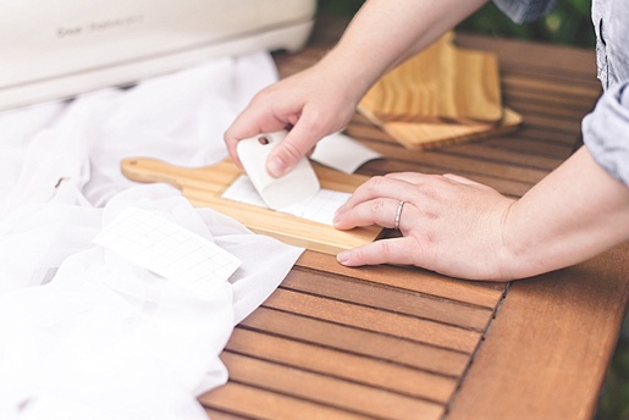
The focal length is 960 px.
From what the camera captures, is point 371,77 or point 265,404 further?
point 371,77

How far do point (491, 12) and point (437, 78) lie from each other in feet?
1.87

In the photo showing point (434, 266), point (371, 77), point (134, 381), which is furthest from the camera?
point (371, 77)

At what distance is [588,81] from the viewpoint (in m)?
1.49

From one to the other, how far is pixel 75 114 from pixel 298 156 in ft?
1.08

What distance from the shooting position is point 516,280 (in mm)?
989

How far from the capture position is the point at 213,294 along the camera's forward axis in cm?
91

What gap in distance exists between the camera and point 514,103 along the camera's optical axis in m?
1.41

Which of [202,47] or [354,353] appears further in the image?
[202,47]

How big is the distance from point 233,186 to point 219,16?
35cm

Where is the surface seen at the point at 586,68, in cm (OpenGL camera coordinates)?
(43, 22, -153)

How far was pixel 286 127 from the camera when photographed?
3.90 ft

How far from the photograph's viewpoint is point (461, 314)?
94cm

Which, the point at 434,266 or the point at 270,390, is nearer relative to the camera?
the point at 270,390

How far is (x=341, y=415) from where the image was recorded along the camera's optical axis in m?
0.80

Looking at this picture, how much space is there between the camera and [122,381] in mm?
804

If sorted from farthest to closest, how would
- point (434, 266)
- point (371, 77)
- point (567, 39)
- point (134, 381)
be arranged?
point (567, 39) → point (371, 77) → point (434, 266) → point (134, 381)

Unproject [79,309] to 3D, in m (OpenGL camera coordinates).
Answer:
(-0.22, -0.09, -0.88)

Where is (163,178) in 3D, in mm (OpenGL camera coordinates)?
(-184, 38, -1156)

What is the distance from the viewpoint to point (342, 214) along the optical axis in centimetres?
106

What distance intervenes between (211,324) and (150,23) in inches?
23.1

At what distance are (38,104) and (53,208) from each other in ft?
1.02

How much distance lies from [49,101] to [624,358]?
1223 mm
